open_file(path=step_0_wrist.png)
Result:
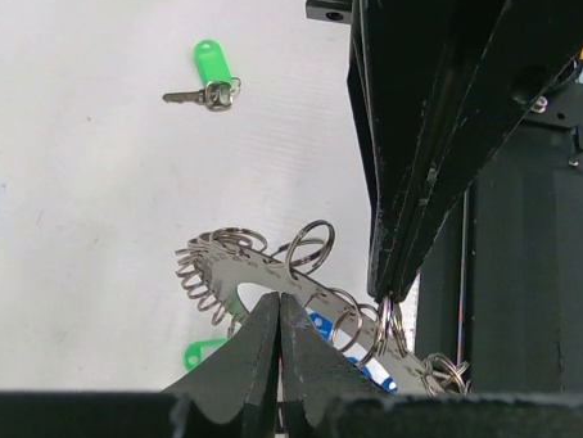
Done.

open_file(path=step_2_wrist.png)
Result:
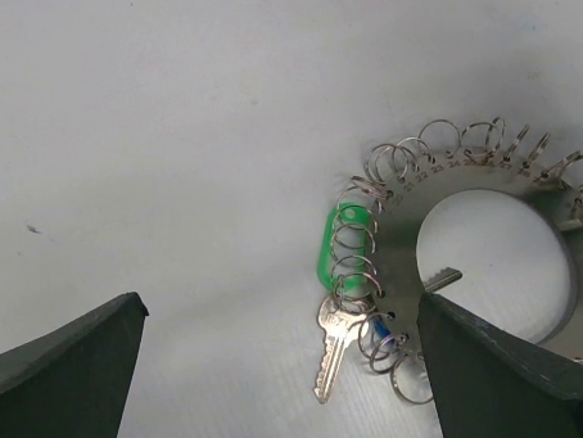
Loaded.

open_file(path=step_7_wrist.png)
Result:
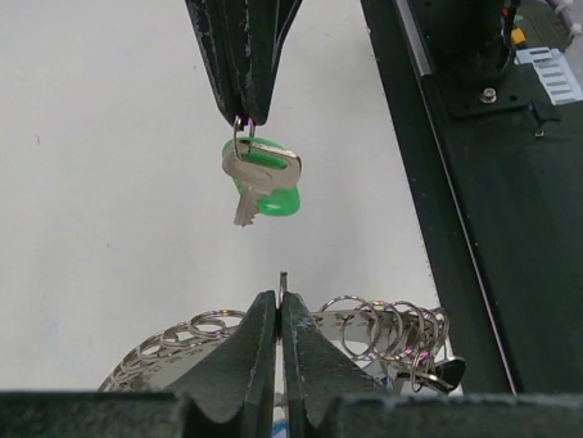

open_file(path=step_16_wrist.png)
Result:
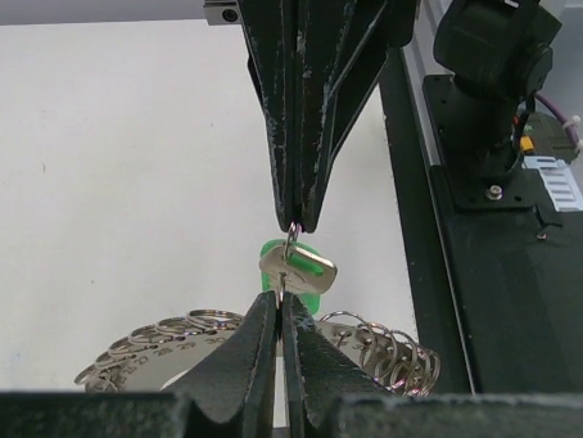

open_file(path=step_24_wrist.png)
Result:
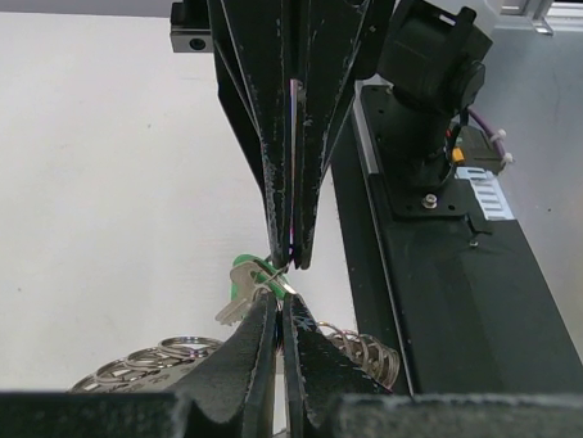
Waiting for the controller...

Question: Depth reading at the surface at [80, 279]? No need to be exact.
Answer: 39 cm

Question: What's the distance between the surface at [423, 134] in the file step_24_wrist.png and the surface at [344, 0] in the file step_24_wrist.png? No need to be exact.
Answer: 36 cm

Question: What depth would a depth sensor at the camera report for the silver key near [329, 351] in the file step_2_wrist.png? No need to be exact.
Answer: 23 cm

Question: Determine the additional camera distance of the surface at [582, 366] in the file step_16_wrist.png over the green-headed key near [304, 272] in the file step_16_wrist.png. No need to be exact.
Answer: 19 cm

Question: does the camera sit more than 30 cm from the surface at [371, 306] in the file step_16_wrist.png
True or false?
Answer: true

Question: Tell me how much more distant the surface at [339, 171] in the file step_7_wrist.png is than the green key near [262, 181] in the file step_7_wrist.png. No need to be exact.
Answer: 28 cm

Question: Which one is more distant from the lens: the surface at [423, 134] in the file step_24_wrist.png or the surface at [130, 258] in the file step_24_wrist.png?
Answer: the surface at [423, 134] in the file step_24_wrist.png

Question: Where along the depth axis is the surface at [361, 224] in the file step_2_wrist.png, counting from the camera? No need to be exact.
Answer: 26 cm

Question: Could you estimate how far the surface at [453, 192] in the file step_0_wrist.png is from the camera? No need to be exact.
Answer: 13 cm

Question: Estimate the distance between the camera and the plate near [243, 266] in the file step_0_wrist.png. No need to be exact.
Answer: 20 cm

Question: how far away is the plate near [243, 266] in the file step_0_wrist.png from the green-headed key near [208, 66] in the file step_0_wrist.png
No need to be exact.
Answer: 25 cm

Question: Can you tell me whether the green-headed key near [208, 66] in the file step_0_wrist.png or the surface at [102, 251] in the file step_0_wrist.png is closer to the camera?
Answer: the surface at [102, 251] in the file step_0_wrist.png

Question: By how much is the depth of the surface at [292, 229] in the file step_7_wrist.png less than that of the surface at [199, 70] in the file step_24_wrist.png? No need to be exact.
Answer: 18 cm

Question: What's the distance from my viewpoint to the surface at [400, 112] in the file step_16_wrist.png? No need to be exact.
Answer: 56 cm

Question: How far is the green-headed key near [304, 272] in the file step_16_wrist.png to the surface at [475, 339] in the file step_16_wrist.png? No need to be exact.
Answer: 26 cm

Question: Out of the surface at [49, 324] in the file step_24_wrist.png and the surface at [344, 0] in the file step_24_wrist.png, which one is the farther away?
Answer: the surface at [49, 324] in the file step_24_wrist.png

